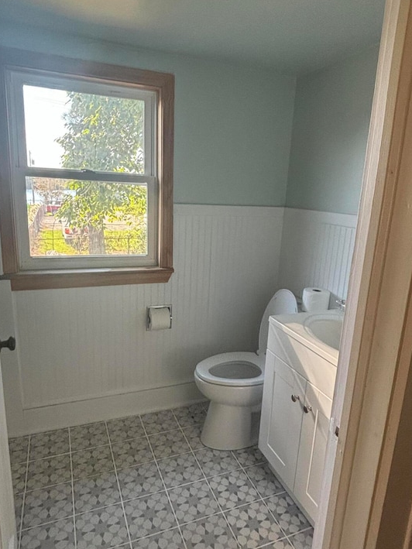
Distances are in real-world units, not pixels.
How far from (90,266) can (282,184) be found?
4.41ft

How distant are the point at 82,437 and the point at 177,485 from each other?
2.26 feet

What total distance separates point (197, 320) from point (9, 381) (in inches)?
44.5

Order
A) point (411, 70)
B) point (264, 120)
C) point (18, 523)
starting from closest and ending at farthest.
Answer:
point (411, 70), point (18, 523), point (264, 120)

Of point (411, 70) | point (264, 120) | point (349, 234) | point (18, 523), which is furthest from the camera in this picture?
point (264, 120)

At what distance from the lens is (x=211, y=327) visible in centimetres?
253

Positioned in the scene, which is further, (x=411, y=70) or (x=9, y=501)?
(x=9, y=501)

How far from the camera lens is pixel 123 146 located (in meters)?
2.15

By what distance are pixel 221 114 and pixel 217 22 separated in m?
0.60

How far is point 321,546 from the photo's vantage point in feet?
2.71

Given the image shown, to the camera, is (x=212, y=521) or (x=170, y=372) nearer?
(x=212, y=521)

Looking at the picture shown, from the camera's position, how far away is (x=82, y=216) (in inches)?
84.1

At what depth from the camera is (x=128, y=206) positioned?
2.23 m

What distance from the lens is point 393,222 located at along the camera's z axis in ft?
1.97

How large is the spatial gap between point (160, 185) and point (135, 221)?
0.26m

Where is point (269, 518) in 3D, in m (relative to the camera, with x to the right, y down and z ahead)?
(0.28, 1.10, 1.68)

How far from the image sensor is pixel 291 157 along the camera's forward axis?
247 cm

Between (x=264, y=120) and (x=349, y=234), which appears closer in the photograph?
(x=349, y=234)

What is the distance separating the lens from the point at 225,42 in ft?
6.30

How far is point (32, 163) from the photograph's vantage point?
1.99 m

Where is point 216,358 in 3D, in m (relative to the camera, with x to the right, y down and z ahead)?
(0.06, 0.51, 2.28)

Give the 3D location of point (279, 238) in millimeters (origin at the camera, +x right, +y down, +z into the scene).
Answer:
(505, -245, 2593)

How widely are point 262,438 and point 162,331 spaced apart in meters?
0.87
